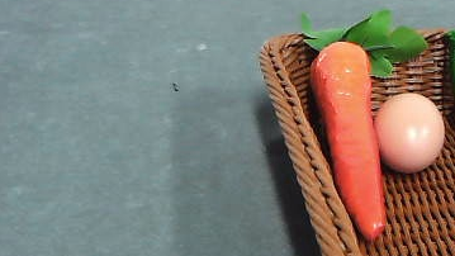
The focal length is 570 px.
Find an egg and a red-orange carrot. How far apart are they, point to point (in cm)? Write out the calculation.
Egg: pixel (410, 124), depth ~ 33.8 cm
Red-orange carrot: pixel (341, 81), depth ~ 35.2 cm
Gap in the image plane ~ 4.8 cm
Depth gap = 35.2 - 33.8 = 1.4 cm
Distance = sqrt(gap in the image plane**2 + depth gap**2) = sqrt(4.8**2 + 1.4**2) = 5.0 cm
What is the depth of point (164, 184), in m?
0.362
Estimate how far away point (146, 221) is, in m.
0.332
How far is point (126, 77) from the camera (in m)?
0.485
